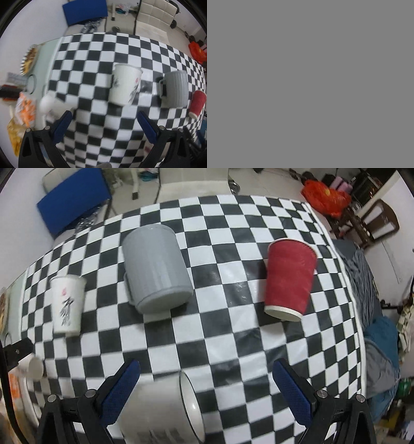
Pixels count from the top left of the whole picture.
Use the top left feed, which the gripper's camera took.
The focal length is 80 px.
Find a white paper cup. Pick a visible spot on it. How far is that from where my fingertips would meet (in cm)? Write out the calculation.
Where the fingertips would meet: pixel (104, 108), depth ~ 13.1 cm
White paper cup: pixel (125, 85), depth ~ 16.7 cm
Forward = object depth - fingertip depth = 16.7 - 13.1 = 3.6 cm
Right of the fingertips ~ 4.5 cm
Down from the fingertips ~ -3.9 cm
Straight-line distance = sqrt(forward**2 + right**2 + down**2) = sqrt(3.6**2 + 4.5**2 + (-3.9)**2) = 7.0 cm
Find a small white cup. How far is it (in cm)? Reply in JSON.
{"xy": [46, 103], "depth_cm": 18.0}
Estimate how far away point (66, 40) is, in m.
0.278
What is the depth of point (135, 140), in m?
0.212
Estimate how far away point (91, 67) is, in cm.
25.2
